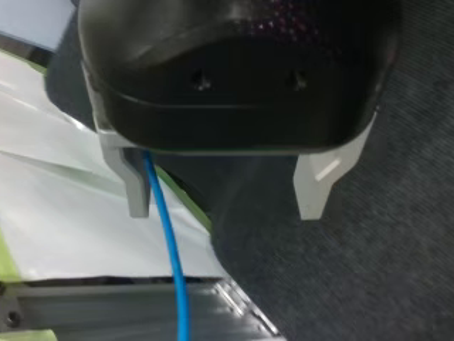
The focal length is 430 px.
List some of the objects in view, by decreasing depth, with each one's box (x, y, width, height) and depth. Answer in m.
- green masking tape: [156, 168, 55, 64]; 0.811 m
- black bolt: [4, 311, 17, 17]; 0.301 m

